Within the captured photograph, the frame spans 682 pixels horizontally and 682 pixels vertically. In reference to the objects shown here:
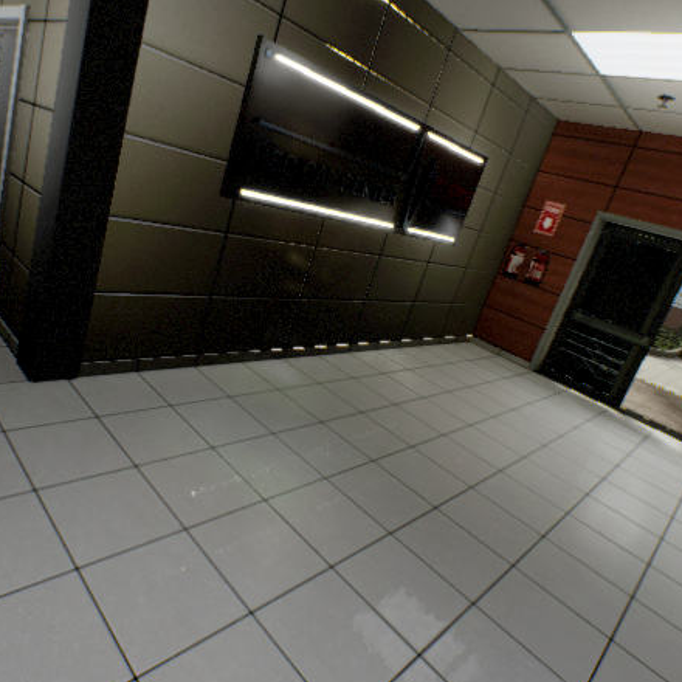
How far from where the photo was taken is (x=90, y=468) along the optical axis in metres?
2.44

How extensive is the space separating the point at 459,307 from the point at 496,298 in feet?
2.56

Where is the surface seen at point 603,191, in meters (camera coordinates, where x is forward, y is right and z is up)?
(6.61, 3.32, 1.94)

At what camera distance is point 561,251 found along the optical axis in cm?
695

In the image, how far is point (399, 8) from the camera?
3.89 meters

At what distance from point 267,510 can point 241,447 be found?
1.84 feet

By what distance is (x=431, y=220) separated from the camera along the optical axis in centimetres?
551

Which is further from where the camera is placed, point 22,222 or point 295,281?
point 295,281

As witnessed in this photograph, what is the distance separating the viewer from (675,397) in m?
8.52

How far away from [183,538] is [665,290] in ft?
21.3

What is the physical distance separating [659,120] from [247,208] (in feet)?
15.9

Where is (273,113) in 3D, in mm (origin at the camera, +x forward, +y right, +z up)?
(3377, -486, 1613)

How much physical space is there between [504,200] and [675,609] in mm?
4964

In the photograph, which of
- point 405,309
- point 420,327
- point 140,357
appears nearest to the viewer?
point 140,357

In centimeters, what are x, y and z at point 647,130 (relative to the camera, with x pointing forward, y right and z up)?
(621, 364, 255)

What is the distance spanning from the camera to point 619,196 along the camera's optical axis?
6510mm

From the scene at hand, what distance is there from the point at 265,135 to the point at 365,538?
2674 millimetres

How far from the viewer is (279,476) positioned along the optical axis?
2940 millimetres

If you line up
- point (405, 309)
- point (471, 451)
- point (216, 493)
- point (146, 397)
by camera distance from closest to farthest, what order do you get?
point (216, 493) → point (146, 397) → point (471, 451) → point (405, 309)

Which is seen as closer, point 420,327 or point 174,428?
point 174,428

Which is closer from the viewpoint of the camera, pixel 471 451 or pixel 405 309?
pixel 471 451

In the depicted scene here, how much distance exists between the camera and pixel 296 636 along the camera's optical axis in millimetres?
2013

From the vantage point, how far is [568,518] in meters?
3.65
